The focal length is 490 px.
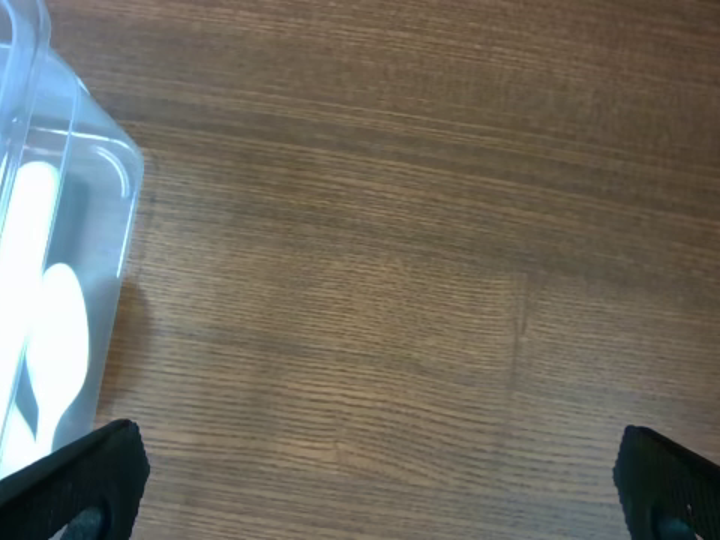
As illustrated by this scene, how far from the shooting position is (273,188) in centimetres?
23.5

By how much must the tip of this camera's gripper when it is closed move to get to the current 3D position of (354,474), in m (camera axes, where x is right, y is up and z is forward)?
(-0.006, -0.057, 0.122)

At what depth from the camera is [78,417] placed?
21.5 centimetres

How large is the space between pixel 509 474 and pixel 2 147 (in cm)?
22.3

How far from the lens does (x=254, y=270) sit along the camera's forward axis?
0.229 metres

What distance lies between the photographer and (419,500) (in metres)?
0.216

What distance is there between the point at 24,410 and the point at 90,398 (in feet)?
0.086

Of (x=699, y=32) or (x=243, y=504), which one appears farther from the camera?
(x=699, y=32)

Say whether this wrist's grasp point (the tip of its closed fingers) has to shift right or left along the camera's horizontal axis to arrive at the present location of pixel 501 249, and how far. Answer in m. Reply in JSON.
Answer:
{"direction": "right", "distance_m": 0.065}

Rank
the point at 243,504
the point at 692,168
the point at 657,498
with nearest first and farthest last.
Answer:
the point at 657,498
the point at 243,504
the point at 692,168

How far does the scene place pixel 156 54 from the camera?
0.799 ft

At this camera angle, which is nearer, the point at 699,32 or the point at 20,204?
the point at 20,204

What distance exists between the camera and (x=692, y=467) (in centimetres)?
7.2

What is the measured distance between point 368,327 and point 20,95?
0.499ft

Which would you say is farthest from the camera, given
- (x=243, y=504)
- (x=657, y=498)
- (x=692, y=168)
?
(x=692, y=168)

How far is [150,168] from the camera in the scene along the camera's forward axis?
0.235 meters

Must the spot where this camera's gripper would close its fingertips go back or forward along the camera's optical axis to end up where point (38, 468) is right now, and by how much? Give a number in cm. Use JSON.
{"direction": "back", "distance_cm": 2.2}

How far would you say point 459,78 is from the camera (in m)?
0.244

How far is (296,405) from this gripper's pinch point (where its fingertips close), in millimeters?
133

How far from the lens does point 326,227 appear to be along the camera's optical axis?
232 mm

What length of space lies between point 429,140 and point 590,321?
0.117m

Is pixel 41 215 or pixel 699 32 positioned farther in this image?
pixel 699 32

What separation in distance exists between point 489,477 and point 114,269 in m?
0.196

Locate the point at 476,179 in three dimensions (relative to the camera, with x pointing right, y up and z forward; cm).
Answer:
(5.7, 4.5, 23.7)

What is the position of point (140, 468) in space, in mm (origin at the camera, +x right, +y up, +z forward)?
(-43, -39, 96)

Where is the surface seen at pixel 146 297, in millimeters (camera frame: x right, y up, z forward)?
(-98, -13, 227)

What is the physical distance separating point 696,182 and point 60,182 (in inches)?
12.10
